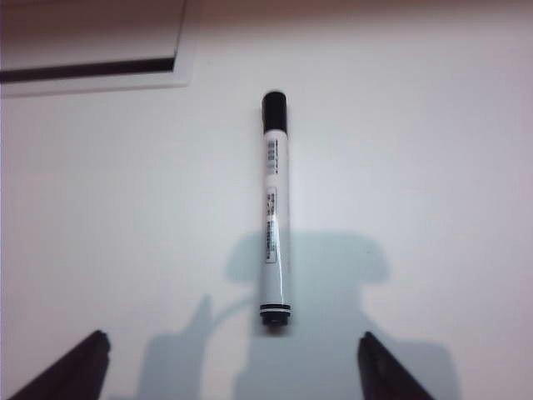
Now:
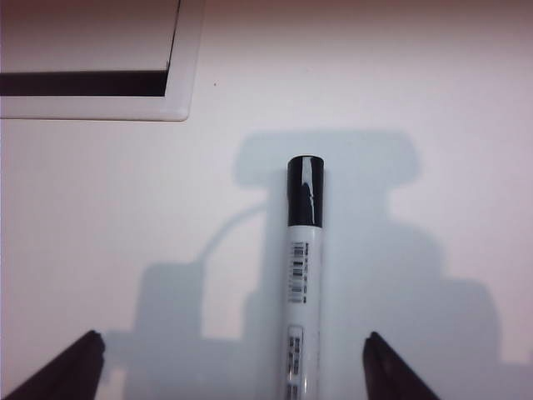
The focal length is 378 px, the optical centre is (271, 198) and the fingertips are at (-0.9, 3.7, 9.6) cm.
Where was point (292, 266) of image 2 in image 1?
[267, 154]
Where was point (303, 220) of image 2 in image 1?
[274, 127]
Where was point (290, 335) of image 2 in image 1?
[267, 194]
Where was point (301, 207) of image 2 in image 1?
[272, 120]
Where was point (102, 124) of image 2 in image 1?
[122, 93]
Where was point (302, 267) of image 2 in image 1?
[274, 154]
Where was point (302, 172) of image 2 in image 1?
[272, 99]
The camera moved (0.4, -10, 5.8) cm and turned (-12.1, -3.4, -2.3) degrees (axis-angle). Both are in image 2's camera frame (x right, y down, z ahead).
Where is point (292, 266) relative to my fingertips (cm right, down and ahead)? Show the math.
Same point in image 1: (267, 154)
Lens distortion: small
Corrected for the turn = (267, 154) rotated by (12.1, 3.4, 2.3) degrees = (293, 70)
Disparity in y = 70 - 266 = -196 px
Pixels from centre = 70 - 198 = -128 px
Depth = (focal length × move down - pixels from centre × move ahead) / disparity = (378 × (-10) - (-128) × 5.8) / (-196) = (-3780 - (-742.4)) / (-196) = -3037.6 / (-196) = 15.5 cm
Right of the camera = (x - centre x) × depth / focal length = (292 - 271) × 15.5 / 378 = 0.9 cm
Down from the camera = (y - centre y) × depth / focal length = (266 - 198) × 15.5 / 378 = 2.8 cm
Offset = (right, down, depth) - fingertips = (0.9, 2.8, 15.5) - (-0.9, 3.7, 9.6) = (1.8, -0.9, 5.9) cm
Is that point where the fingertips would close? no
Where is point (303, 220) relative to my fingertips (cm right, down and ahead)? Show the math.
Same point in image 1: (274, 127)
Lens distortion: small
Corrected for the turn = (274, 127) rotated by (12.1, 3.4, 2.3) degrees = (302, 40)
Disparity in y = 40 - 220 = -180 px
Pixels from centre = 40 - 198 = -158 px
Depth = (focal length × move down - pixels from centre × move ahead) / disparity = (378 × (-10) - (-158) × 5.8) / (-180) = (-3780 - (-916.4)) / (-180) = -2863.6 / (-180) = 15.9 cm
Right of the camera = (x - centre x) × depth / focal length = (303 - 271) × 15.9 / 378 = 1.3 cm
Down from the camera = (y - centre y) × depth / focal length = (220 - 198) × 15.9 / 378 = 0.9 cm
Offset = (right, down, depth) - fingertips = (1.3, 0.9, 15.9) - (-0.9, 3.7, 9.6) = (2.2, -2.8, 6.3) cm
Is that point where the fingertips would close? no
